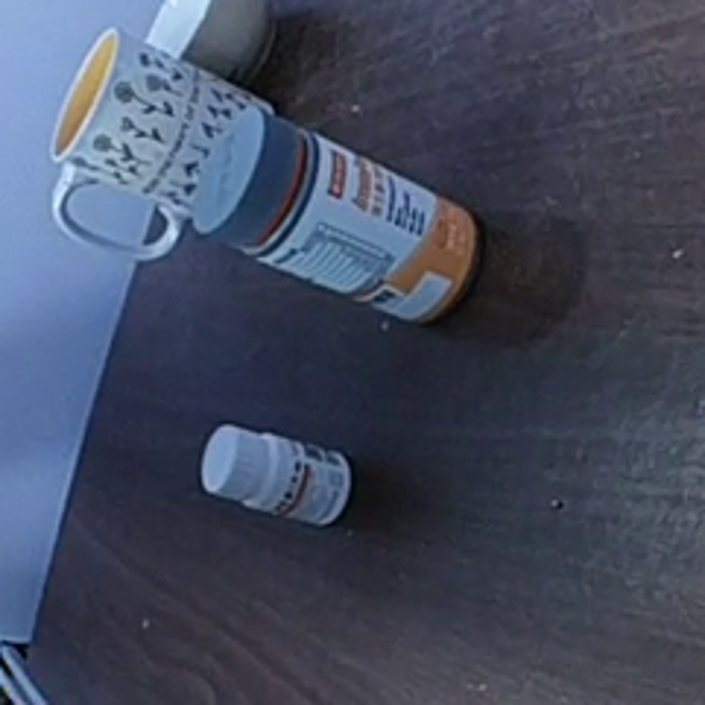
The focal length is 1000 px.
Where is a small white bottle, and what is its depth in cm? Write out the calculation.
Position in the image: (293, 481)
Endpoints: (206, 455), (350, 496)
Size in the image = sqrt((350 - 206)^2 + (496 - 455)^2) = 150 px
Real size ≈ 6.4 cm
Distance from the camera = focal length * real size / size in the image = 1000 * 6.4 / 150 = 42.7 cm
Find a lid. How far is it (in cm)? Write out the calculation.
Position in the image: (235, 466)
Endpoints: (228, 498), (243, 430)
Size in the image = sqrt((243 - 228)^2 + (498 - 430)^2) = 70 px
Real size ≈ 2.9 cm
Distance from the camera = focal length * real size / size in the image = 1000 * 2.9 / 70 = 41.4 cm
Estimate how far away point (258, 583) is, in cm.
46.0
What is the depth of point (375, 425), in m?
0.42
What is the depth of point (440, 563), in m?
0.36
